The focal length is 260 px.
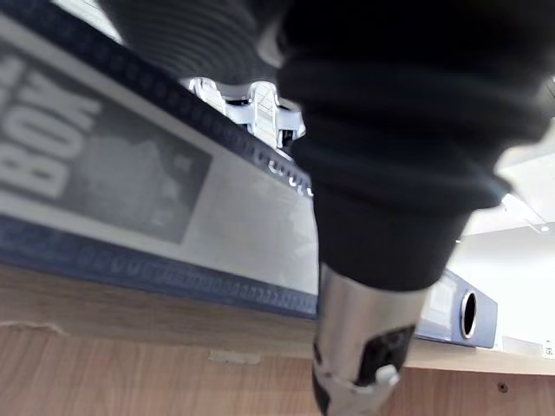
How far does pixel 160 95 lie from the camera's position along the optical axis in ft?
0.20

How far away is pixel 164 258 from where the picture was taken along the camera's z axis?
0.208 feet

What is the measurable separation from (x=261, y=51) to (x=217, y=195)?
3.9 cm

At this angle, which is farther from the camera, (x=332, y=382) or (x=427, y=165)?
(x=332, y=382)

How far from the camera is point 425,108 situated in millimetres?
46

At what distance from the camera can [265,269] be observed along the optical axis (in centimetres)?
8.0

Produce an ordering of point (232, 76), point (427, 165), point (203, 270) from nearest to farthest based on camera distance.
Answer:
point (427, 165), point (203, 270), point (232, 76)

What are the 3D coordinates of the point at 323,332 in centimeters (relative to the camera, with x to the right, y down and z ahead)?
(1.0, 3.2, 7.2)

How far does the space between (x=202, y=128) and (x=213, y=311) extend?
0.05 metres

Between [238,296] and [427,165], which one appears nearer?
[427,165]

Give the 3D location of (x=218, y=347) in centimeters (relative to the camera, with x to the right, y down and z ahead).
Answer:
(-1.9, 3.9, 7.7)

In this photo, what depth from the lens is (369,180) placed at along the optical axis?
51mm

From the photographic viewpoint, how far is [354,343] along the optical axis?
0.07 m

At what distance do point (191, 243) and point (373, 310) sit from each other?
1.88 inches

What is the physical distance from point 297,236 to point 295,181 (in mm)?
17

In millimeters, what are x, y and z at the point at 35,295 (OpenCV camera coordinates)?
(-58, 19, 60)

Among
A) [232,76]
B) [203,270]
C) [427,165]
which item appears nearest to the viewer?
[427,165]

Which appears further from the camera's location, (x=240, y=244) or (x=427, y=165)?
(x=240, y=244)

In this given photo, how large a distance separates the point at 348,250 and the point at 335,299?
1.4cm

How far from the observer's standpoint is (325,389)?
2.96 inches

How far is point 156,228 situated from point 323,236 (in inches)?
1.58

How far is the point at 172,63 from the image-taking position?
0.280 ft

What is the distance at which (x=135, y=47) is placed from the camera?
79 mm
